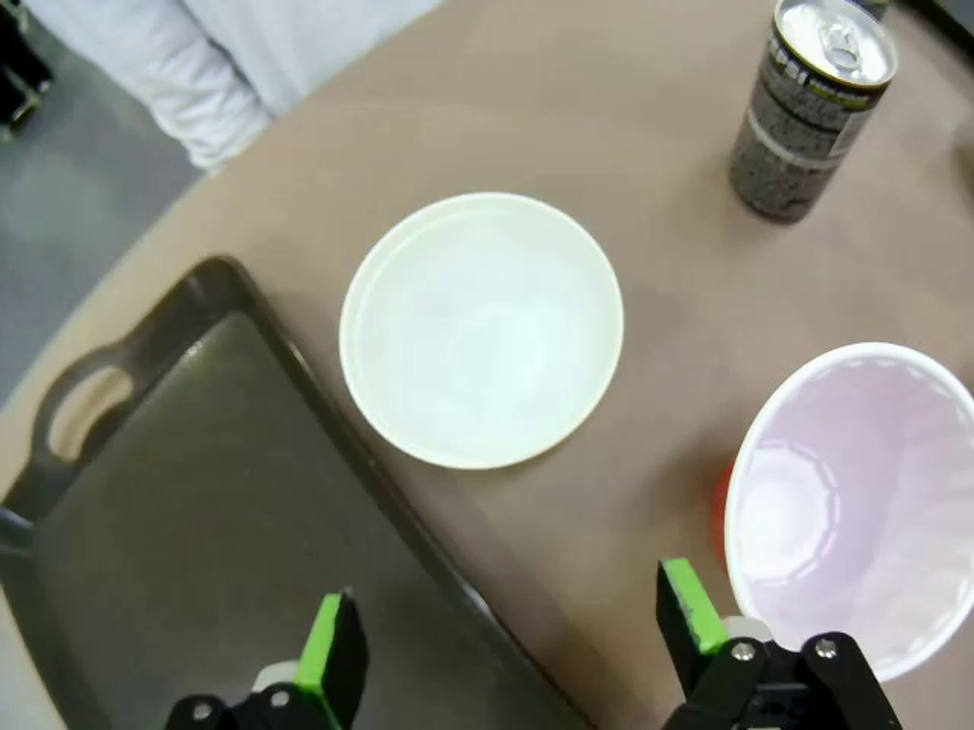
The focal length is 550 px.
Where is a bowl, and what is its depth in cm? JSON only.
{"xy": [480, 327], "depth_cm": 25.1}
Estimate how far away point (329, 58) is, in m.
0.36
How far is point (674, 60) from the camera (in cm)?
28.1
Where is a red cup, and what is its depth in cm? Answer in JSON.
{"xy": [851, 502], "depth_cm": 20.3}
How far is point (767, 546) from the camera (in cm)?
21.6
